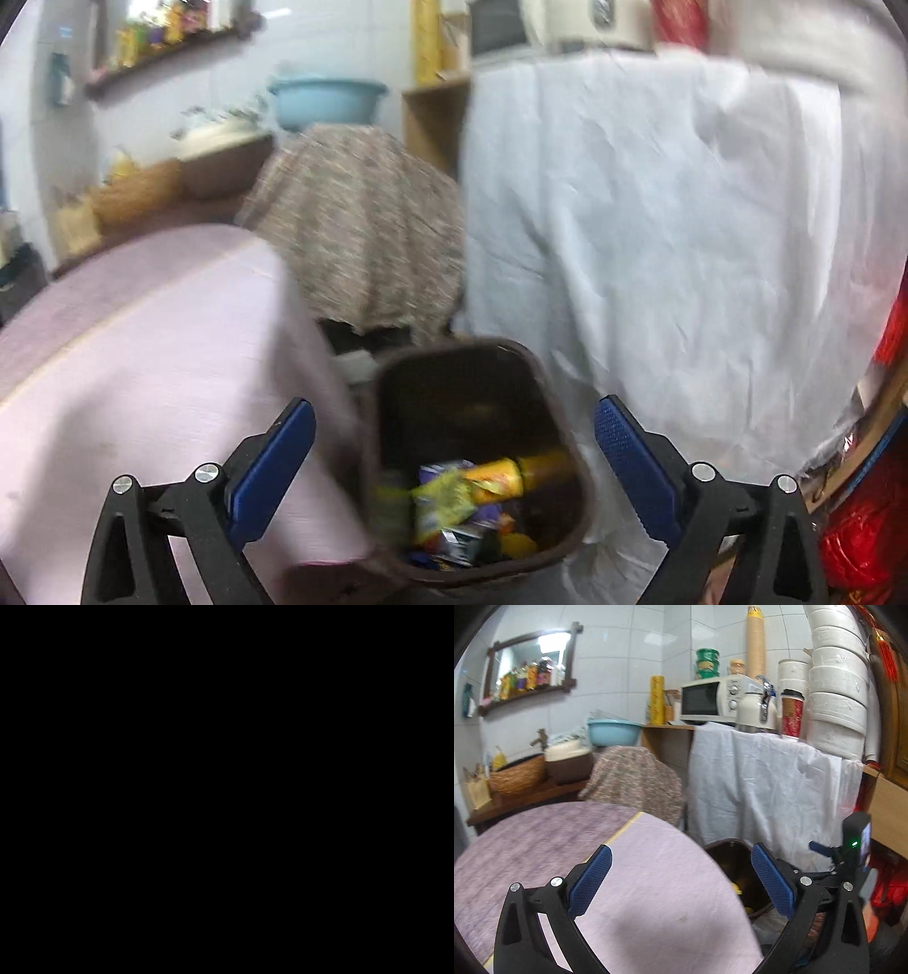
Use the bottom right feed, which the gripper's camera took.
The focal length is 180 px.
Question: i need the depth for the white cloth @ (766, 781)
Report lengths in cm. Use a full sentence.
Answer: Seen from the camera, the white cloth @ (766, 781) lies at a depth of 53.6 cm.

Question: i need the depth for the microwave @ (709, 698)
Report lengths in cm. Use a full sentence.
Answer: Seen from the camera, the microwave @ (709, 698) lies at a depth of 78.3 cm.

Question: i need the depth for point (632, 912)
Report lengths in cm. Use a full sentence.
Answer: Seen from the camera, point (632, 912) lies at a depth of 20.7 cm.

Question: i need the depth for point (779, 783)
Report lengths in cm. Use a full sentence.
Answer: Seen from the camera, point (779, 783) lies at a depth of 49.9 cm.

Question: i need the depth for the pink tablecloth @ (653, 860)
Report lengths in cm. Use a full sentence.
Answer: Seen from the camera, the pink tablecloth @ (653, 860) lies at a depth of 31.0 cm.

Question: i need the depth for the bin @ (733, 869)
Report lengths in cm. Use a full sentence.
Answer: Seen from the camera, the bin @ (733, 869) lies at a depth of 62.8 cm.

Question: how much deeper in the frame is the patterned cloth @ (636, 775) than the kettle @ (754, 710)
Report lengths in cm. Use a full sentence.
Answer: Taking the kettle @ (754, 710) as the reference, the patterned cloth @ (636, 775) is farther away by 32.3 cm.

Question: Where along the depth axis is the red cup @ (791, 713), counting from the camera? Report lengths in cm. Use a full sentence.
Answer: In this image, the depth of the red cup @ (791, 713) is roughly 43.9 cm.

